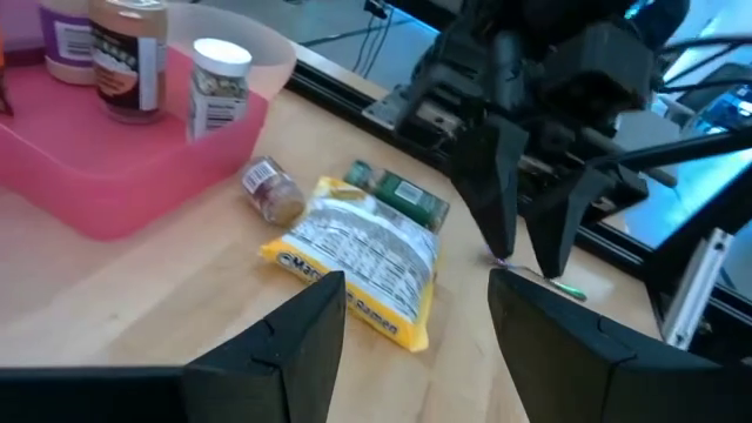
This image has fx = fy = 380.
[request] If the small jar at 273,192 and the green packet at 400,192 swapped places, which one would move rightward in the picture, the green packet at 400,192 or the small jar at 273,192?
[reply] the small jar
[request] In the camera's image, would moving the small jar at 273,192 straight to the right head it toward the green packet at 400,192?
[reply] yes
